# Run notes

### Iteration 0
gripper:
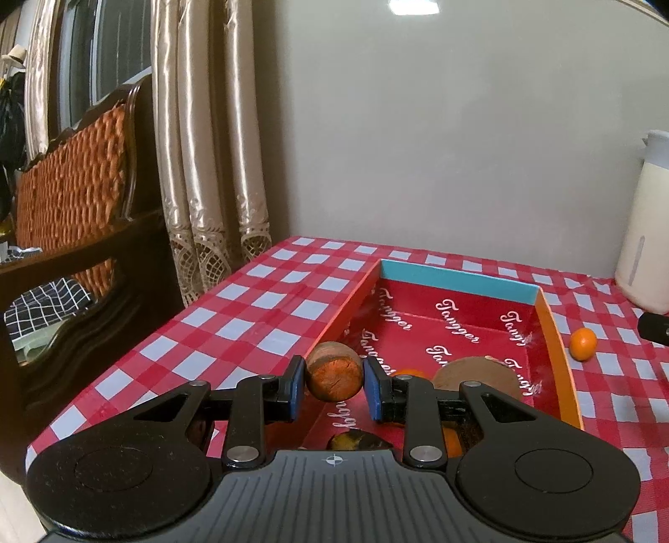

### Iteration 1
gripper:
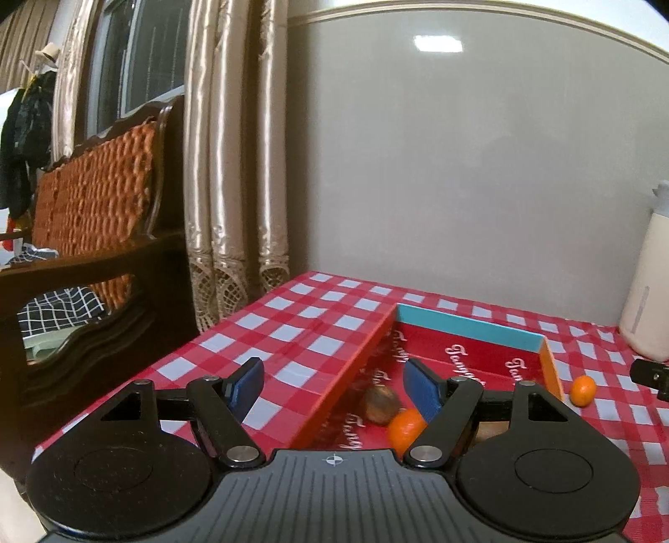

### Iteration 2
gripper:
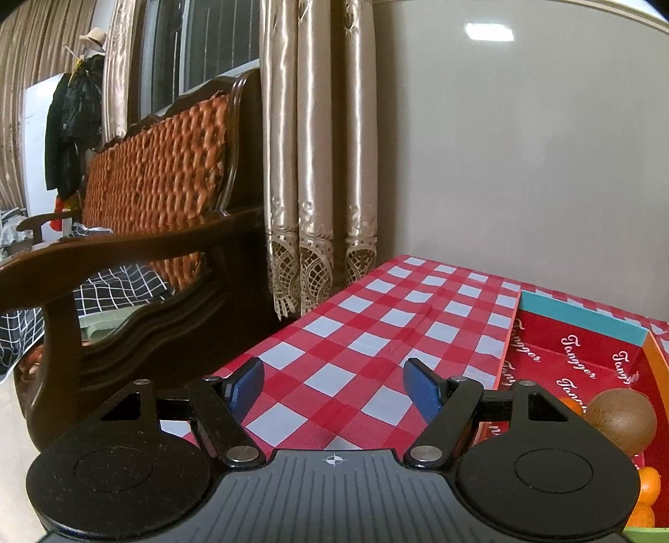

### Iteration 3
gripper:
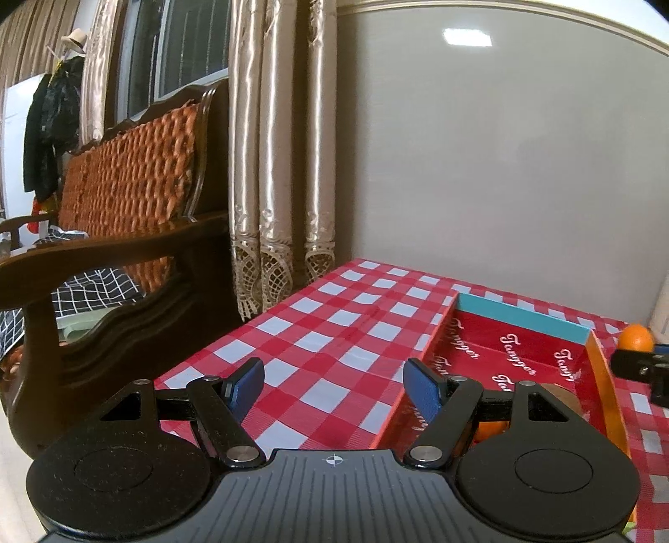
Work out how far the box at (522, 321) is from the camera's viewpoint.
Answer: 11.3 in
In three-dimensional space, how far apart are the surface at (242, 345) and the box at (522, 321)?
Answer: 11.9 in
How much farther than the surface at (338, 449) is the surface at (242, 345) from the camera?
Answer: 4.6 in
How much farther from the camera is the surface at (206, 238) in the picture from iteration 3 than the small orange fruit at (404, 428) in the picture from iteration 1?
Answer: 16.3 in
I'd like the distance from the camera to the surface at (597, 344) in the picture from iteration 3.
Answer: 8.6 in
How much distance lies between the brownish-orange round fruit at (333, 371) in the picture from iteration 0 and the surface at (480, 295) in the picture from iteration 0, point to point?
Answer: 8.1 in
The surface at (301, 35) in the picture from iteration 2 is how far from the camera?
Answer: 15.6 in
